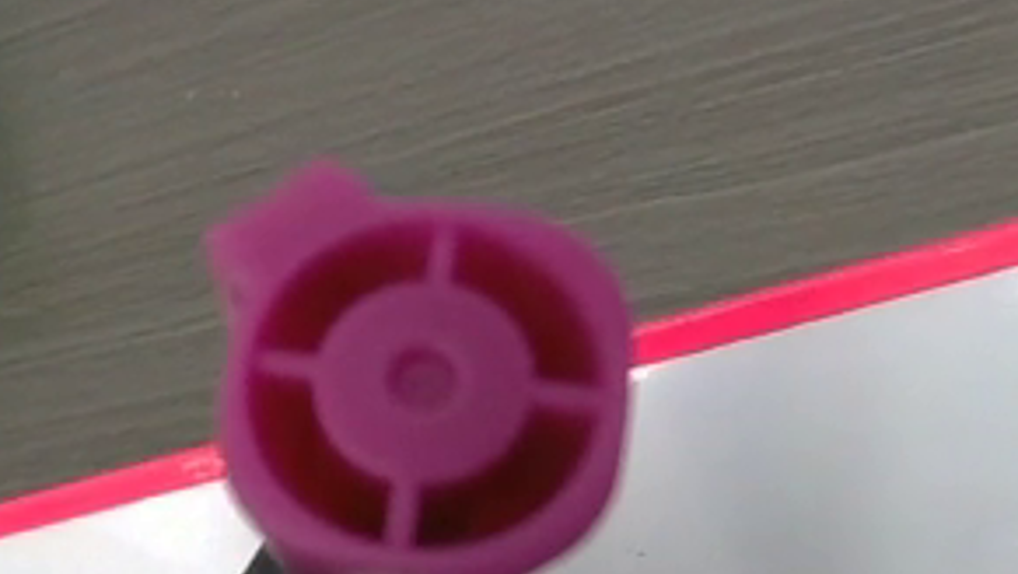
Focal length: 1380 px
I'd like to know the width of the purple marker. Give it in mm. -> 17 mm
Give the depth of the purple marker relative to the camera. Give it in mm. -> 54 mm
